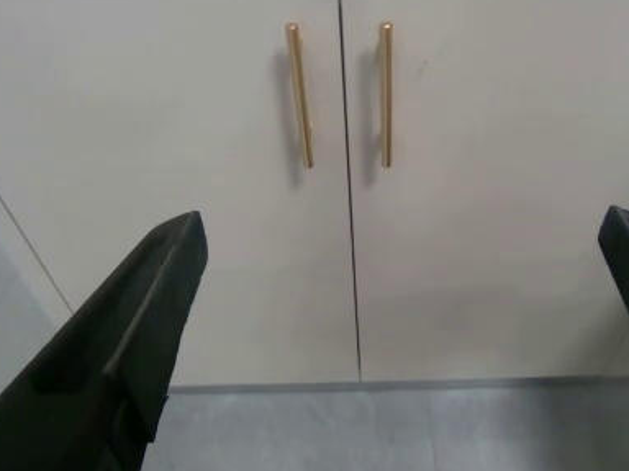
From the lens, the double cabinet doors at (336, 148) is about fifty-four centimetres away.
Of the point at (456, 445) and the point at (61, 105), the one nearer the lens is the point at (61, 105).
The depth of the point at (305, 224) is sixty-two centimetres.
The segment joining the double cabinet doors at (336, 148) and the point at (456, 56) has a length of fifteen centimetres.
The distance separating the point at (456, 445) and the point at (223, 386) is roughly forty-one centimetres.
